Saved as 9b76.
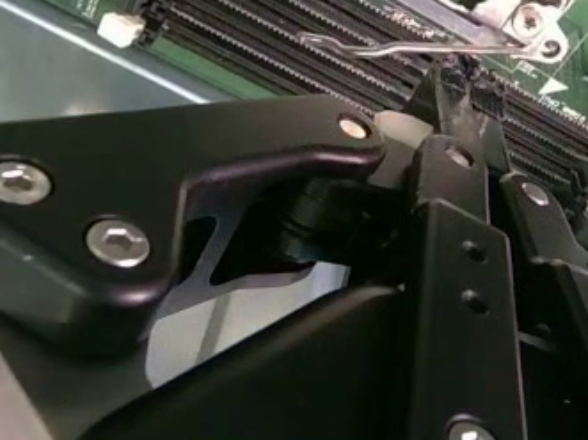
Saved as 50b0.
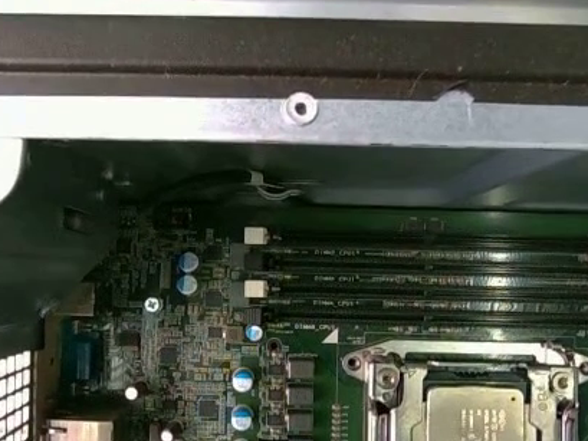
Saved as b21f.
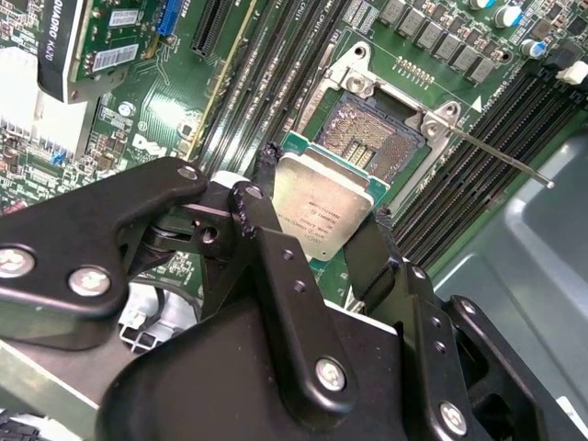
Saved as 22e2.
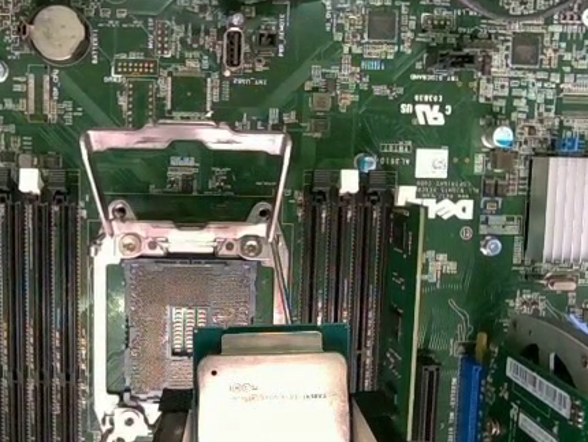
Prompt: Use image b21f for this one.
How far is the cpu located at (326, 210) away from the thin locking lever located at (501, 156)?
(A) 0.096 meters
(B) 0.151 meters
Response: A

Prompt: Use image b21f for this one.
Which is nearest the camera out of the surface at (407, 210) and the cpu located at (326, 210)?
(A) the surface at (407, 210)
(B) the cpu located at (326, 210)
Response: B

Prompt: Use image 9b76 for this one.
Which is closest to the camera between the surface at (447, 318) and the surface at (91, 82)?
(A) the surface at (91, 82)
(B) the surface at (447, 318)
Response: B

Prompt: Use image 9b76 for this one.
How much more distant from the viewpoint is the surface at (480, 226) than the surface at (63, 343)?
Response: 0.023 meters.

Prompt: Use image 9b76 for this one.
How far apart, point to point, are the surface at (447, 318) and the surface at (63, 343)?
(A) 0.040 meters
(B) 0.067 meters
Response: A

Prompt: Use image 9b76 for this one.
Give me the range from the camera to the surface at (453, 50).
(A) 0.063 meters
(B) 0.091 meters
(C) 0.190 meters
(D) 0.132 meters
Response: C

